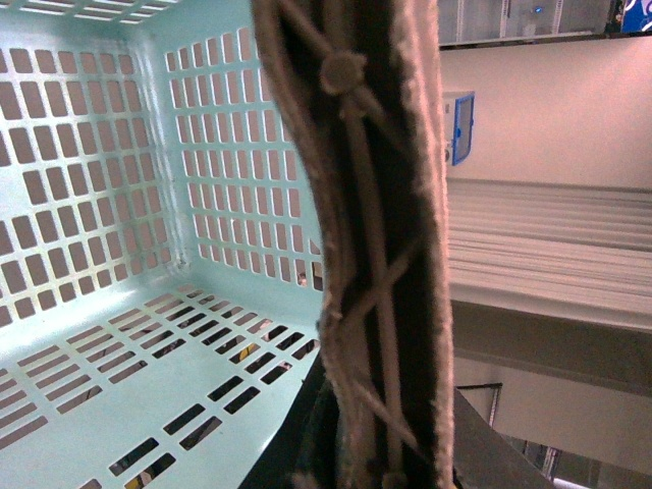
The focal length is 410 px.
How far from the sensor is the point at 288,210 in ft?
0.98

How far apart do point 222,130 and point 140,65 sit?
7.7 centimetres

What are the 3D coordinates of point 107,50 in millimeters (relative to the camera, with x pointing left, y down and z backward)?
(154, -141, -286)

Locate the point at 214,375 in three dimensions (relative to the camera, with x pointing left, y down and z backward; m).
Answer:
(0.073, 0.083, -0.268)

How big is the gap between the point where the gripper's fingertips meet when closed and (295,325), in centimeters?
21.2

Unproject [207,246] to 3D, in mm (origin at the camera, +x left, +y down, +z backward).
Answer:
(104, -3, -359)

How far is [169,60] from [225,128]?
66 mm

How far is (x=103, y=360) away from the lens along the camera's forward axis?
27.9 centimetres

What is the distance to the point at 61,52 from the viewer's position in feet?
0.87

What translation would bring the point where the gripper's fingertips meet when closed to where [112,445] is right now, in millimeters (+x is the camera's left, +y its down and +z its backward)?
(128, 90, -121)

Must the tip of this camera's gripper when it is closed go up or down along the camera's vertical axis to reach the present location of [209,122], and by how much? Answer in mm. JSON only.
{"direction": "up", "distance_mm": 117}

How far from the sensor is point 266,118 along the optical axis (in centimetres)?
28.1

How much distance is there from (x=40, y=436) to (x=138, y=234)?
0.511ft

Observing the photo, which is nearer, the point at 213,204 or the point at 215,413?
the point at 215,413

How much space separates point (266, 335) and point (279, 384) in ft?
0.16

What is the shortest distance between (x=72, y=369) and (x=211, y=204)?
15.7 cm

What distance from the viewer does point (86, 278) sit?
30.7 centimetres

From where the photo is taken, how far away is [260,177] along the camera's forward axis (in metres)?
0.31

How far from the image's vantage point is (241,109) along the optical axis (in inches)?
11.59

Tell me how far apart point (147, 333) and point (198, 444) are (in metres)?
0.11

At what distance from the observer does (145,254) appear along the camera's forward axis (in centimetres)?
33.7

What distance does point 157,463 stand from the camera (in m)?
0.21
